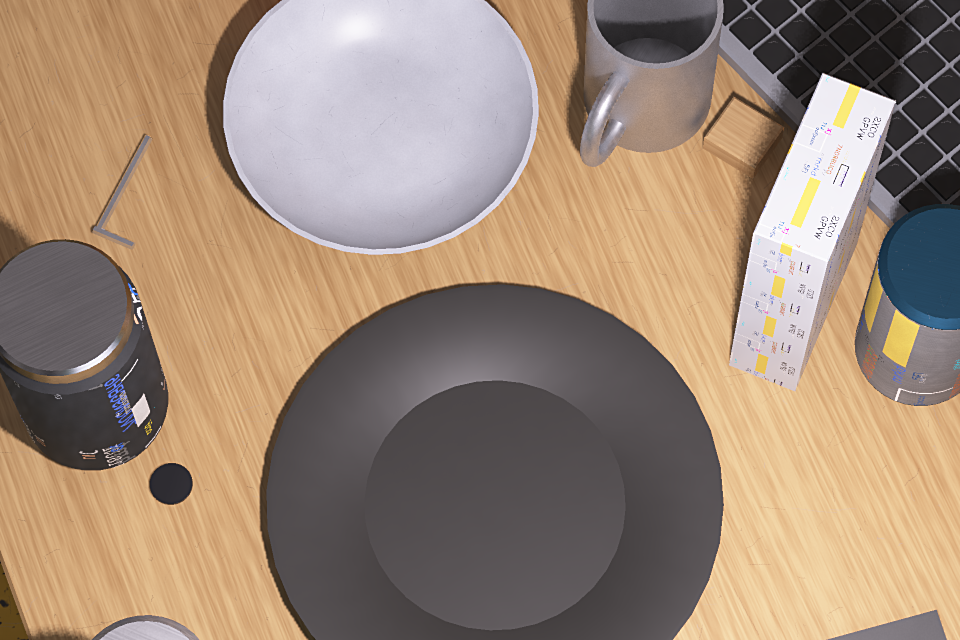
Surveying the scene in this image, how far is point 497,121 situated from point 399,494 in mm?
212

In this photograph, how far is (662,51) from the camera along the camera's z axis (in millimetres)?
1684

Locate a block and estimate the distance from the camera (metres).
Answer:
(743,137), 1.651 metres

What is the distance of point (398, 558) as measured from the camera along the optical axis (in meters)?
1.585

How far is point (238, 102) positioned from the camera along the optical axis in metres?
1.651

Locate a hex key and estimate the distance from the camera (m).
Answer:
(117,197), 1.657 m

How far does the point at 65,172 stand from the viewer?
5.470 ft

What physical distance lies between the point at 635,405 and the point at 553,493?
0.206 ft

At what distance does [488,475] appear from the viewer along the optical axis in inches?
63.00

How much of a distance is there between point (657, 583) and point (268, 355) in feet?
0.782

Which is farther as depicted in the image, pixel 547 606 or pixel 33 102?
pixel 33 102

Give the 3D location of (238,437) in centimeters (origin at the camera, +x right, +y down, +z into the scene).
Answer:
(-12.5, 6.1, 161.3)

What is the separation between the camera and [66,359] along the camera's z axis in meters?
1.475

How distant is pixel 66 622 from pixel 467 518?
211mm

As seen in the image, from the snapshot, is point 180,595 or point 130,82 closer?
point 180,595

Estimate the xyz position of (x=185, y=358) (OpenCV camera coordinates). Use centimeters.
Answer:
(-15.4, 2.0, 162.9)

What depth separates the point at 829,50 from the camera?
166.8 centimetres

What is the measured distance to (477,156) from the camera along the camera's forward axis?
1659mm
